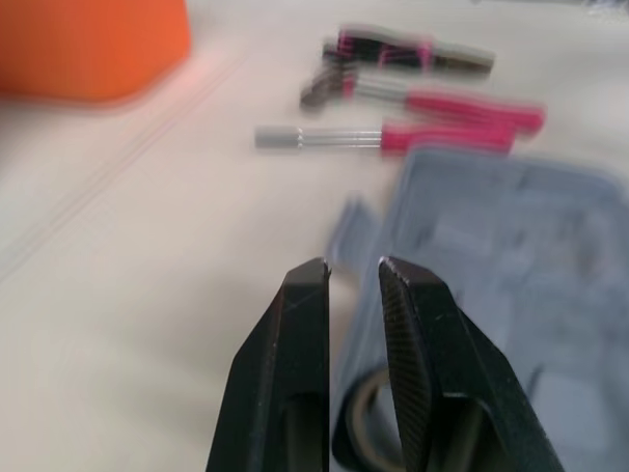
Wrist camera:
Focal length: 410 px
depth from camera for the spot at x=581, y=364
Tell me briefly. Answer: I'd estimate 15.5 centimeters.
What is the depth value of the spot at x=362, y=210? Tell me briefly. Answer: About 21.1 centimeters.
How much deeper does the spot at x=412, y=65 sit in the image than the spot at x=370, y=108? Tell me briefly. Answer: The spot at x=412, y=65 is farther by 4.8 centimeters.
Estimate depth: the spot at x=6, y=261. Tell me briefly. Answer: 21.3 centimeters or so.
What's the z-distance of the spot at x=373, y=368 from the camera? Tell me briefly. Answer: 15.2 centimeters from the camera.
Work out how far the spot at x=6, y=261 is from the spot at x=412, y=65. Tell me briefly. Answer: Around 32.5 centimeters, point to point.
